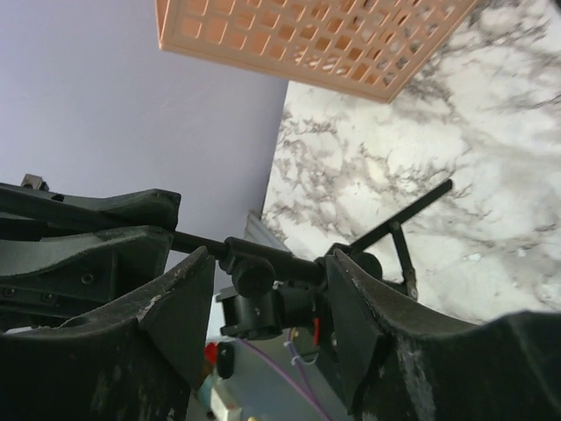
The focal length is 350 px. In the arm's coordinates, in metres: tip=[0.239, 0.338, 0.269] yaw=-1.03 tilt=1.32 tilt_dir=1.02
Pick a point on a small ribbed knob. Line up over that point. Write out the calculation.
Small ribbed knob: at (254, 274)
Where the gripper would land: (555, 260)
Gap right in the image ~ -0.024 m
Gap up in the image ~ -0.008 m
Image right, in the arm's axes = (cos(yaw), sin(yaw)) = (cos(-1.03), sin(-1.03)) = (0.515, -0.857)
Image up, in the arm's axes = (-sin(yaw), cos(yaw)) = (0.857, 0.515)
Move = gap right * image right + gap up * image up = -0.024 * (0.515, -0.857) + (-0.008) * (0.857, 0.515) = (-0.019, 0.016) m
New position = tip + move = (0.239, 0.338) + (-0.019, 0.016) = (0.220, 0.354) m
Length of the move = sqrt((-0.019)**2 + 0.016**2) = 0.025 m
Lined up already (within 0.02 m)? 0.025 >= 0.02, so no
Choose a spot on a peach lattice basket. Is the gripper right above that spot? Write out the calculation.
Peach lattice basket: at (357, 47)
Where the gripper would land: (555, 260)
Gap right in the image ~ -0.102 m
Gap up in the image ~ 0.215 m
Image right, in the arm's axes = (cos(yaw), sin(yaw)) = (cos(-1.03), sin(-1.03)) = (0.515, -0.857)
Image up, in the arm's axes = (-sin(yaw), cos(yaw)) = (0.857, 0.515)
Move = gap right * image right + gap up * image up = -0.102 * (0.515, -0.857) + 0.215 * (0.857, 0.515) = (0.132, 0.198) m
New position = tip + move = (0.239, 0.338) + (0.132, 0.198) = (0.371, 0.536) m
Length of the move = sqrt(0.132**2 + 0.198**2) = 0.238 m
Lined up (within 0.02 m)? 0.238 >= 0.02, so no
